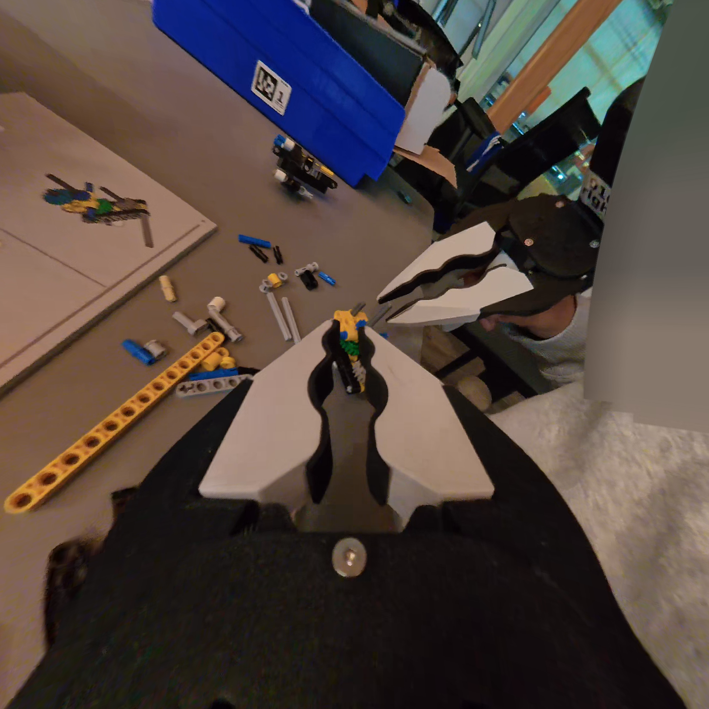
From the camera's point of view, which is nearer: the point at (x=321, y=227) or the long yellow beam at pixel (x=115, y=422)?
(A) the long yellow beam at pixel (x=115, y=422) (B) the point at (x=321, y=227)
A
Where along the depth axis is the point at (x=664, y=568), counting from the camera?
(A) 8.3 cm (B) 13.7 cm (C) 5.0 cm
B
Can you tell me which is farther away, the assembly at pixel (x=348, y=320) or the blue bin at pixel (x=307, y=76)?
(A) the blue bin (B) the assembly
A
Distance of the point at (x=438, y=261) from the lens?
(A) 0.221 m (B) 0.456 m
A
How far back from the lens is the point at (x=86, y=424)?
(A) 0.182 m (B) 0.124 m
B
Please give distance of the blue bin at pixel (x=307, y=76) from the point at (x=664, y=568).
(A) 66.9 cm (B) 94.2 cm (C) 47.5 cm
C
